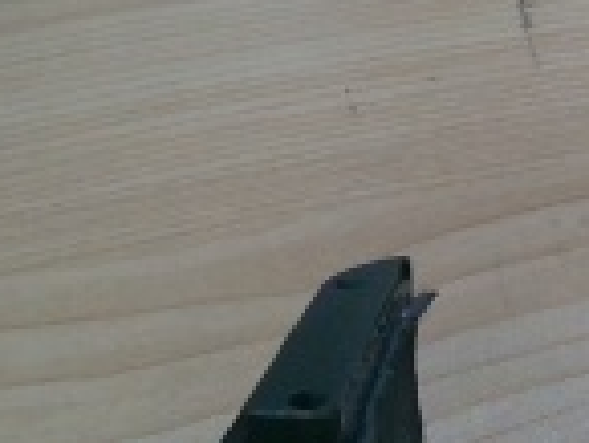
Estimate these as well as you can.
What's the distance from my viewpoint to pixel (538, 331), in inches? Answer: 6.1 inches.
Depth to pixel (176, 310), please. (Unit: inches) Answer: 7.0 inches.
What's the depth to pixel (582, 404), in inches? Answer: 5.7 inches.
Find the distance between pixel (99, 278) and the camera. (Unit: inches) Answer: 7.3 inches.
How far away from the viewer does pixel (123, 188) sit, in inches? Answer: 7.9 inches.
Does pixel (46, 310) lie beyond 20 inches of the camera? Return a boolean. Answer: False
I want to know how far pixel (359, 188) is from the camera. (Unit: inches) Answer: 7.3 inches.
Quick check: how far is pixel (359, 188) from pixel (582, 404), in inches? Answer: 2.6 inches.
